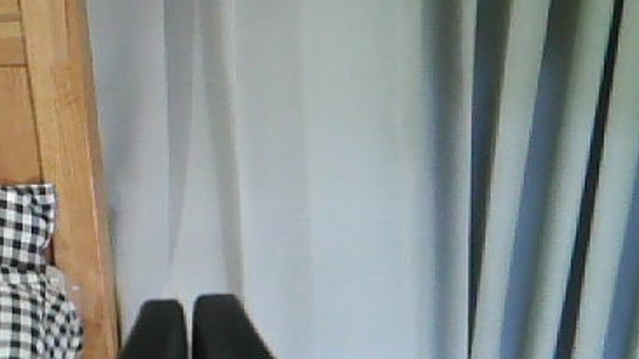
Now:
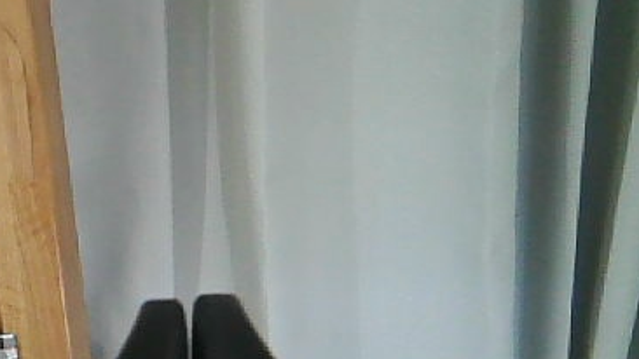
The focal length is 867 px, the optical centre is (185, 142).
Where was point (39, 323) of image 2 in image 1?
[71, 175]
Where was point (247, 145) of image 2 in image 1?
[222, 43]
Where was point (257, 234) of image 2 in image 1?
[230, 110]
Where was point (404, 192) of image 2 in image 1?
[338, 81]
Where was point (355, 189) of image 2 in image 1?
[303, 80]
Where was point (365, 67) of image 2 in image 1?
out of view
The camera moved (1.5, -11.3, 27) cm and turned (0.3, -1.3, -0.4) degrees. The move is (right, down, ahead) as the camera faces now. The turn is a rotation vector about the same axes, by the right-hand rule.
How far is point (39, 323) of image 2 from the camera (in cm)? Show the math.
In image 1: (71, 175)
Lens distortion: small
Without the rotation = (71, 175) rotated by (-0.3, 1.3, 0.4) degrees = (91, 179)
Shift in y = 179 - 323 = -144 px
Pixels from centre = 179 - 142 = 37 px
Depth = (focal length * move down - pixels from centre * move ahead) / shift = (867 * (-11.3) - 37 * 27) / (-144) = (-9797.1 - 999) / (-144) = -10796.1 / (-144) = 75.0 cm
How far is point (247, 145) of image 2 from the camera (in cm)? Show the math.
In image 1: (222, 43)
Lens distortion: small
Without the rotation = (222, 43) rotated by (-0.3, 1.3, 0.4) degrees = (242, 48)
Shift in y = 48 - 145 = -97 px
Pixels from centre = 48 - 142 = -94 px
Depth = (focal length * move down - pixels from centre * move ahead) / shift = (867 * (-11.3) - (-94) * 27) / (-97) = (-9797.1 - (-2538)) / (-97) = -7259.1 / (-97) = 74.8 cm
